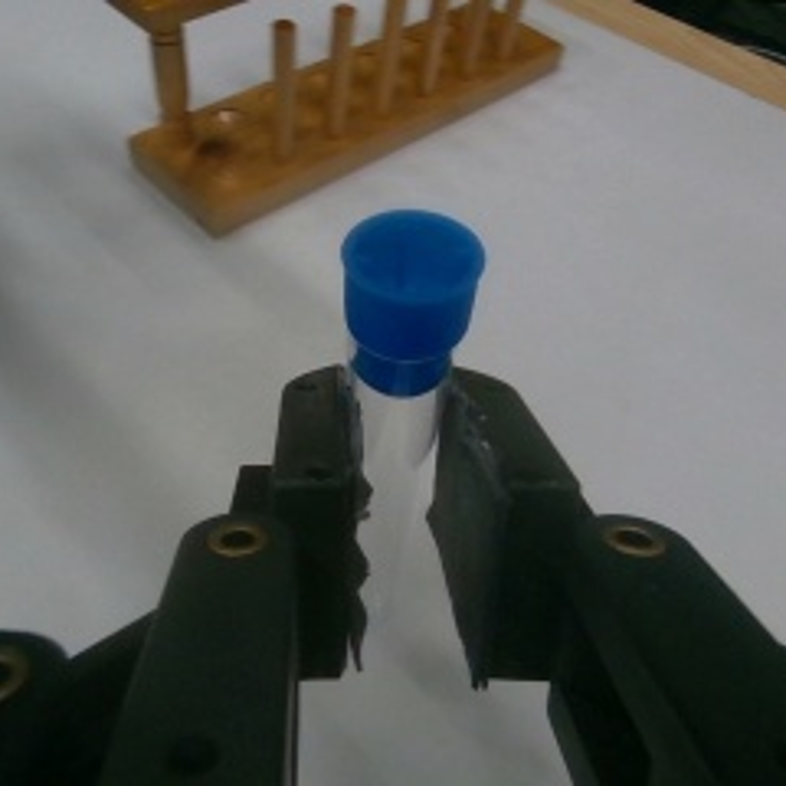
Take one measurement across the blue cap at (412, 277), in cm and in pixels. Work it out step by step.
Actual span ≈ 2.1 cm
Edge pixels: (412, 211), (412, 394)
Span in the image = 394 - 211 = 183 px
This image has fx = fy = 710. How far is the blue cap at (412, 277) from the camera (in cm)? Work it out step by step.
Depth = focal length * actual span / span in the image = 710 * 2.1 / 183 = 8.1 cm
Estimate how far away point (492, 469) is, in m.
0.078
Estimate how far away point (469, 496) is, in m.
0.085
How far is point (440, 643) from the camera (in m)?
0.203
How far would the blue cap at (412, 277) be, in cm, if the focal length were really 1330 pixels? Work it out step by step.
Depth = focal length * actual span / span in the image = 1330 * 2.1 / 183 = 15.3 cm
